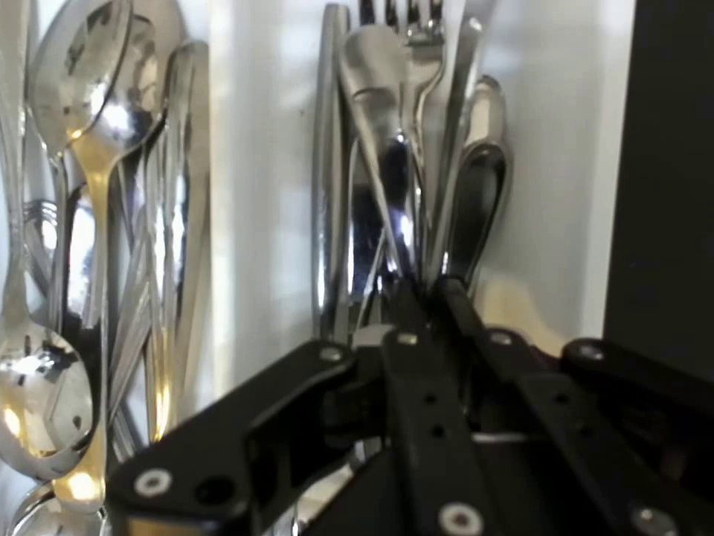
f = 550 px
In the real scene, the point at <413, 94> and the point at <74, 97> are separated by 10.3 cm, point to point.
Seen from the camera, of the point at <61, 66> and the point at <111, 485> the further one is the point at <61, 66>.
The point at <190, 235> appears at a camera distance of 17.2 cm.
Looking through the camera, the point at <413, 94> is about 16.3 cm away.
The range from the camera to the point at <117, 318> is 17.7 cm.
